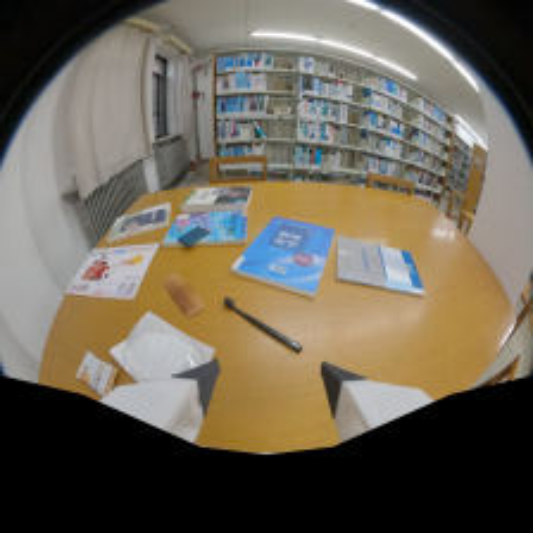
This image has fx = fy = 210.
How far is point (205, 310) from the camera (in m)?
0.41
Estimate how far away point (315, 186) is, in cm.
97.8
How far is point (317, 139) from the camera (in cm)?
214.3
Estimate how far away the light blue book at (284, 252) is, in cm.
55.9
